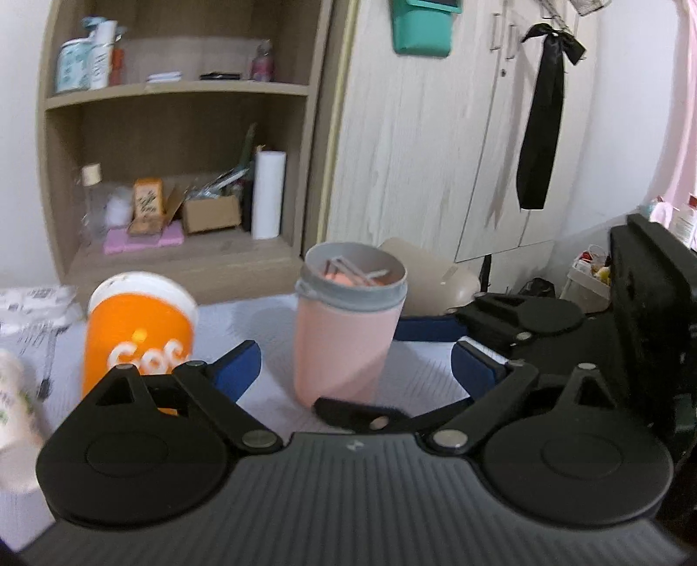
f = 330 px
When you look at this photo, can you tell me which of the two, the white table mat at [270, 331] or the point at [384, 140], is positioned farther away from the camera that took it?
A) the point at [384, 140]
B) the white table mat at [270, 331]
A)
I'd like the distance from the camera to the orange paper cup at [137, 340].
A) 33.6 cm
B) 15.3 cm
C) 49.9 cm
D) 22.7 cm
B)
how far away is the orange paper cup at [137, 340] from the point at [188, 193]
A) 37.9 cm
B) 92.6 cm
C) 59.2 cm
C)
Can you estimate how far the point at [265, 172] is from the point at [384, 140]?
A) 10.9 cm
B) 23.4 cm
B)
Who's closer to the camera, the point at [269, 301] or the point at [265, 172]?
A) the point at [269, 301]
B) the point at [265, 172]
A)
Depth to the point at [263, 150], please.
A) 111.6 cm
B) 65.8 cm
B)
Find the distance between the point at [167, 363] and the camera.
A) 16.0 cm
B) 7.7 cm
A)
